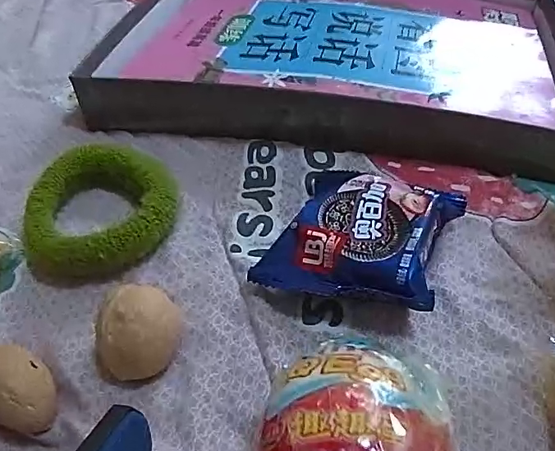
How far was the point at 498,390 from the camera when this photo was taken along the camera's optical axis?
0.16 metres

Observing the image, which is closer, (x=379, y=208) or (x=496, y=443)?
(x=496, y=443)

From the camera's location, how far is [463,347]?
0.562ft

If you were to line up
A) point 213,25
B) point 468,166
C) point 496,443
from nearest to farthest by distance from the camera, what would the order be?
point 496,443
point 468,166
point 213,25

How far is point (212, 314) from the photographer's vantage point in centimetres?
19.4

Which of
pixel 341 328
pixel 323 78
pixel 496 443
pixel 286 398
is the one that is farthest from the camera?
pixel 323 78

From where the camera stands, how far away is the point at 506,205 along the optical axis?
0.23 metres

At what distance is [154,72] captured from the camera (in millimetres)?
321

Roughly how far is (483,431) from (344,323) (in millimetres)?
65

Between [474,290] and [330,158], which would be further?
[330,158]

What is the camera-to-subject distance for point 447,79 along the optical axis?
0.30 m

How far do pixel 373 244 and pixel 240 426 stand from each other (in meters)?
0.08

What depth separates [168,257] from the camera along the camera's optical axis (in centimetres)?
21.6

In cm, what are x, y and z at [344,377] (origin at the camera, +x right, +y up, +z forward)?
(1.6, -3.7, 11.7)

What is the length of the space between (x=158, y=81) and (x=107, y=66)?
7.2cm

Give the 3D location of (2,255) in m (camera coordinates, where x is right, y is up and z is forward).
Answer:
(-0.130, -0.012, 0.212)

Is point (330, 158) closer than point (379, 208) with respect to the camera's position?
No

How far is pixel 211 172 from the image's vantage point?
25.9 cm

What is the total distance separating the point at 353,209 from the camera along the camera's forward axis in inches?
7.92

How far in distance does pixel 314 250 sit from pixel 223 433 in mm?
76

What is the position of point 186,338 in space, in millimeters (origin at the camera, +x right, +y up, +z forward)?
(-35, -42, 186)

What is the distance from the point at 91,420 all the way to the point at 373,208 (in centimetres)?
13.6

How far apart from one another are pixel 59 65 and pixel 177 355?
26.6 cm
